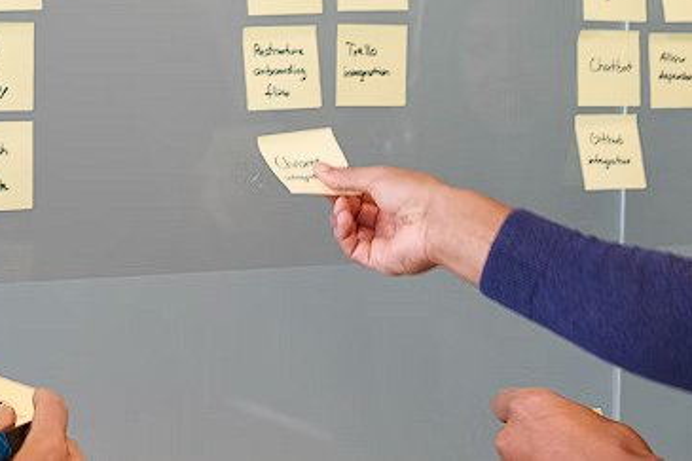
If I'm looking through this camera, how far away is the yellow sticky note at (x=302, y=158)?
1.74 m
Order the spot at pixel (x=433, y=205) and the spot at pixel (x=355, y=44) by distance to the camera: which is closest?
The spot at pixel (x=433, y=205)
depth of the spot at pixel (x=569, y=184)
2.01 m
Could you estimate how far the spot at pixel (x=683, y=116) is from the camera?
2.06 m
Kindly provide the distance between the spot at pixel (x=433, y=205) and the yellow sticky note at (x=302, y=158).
0.14 m
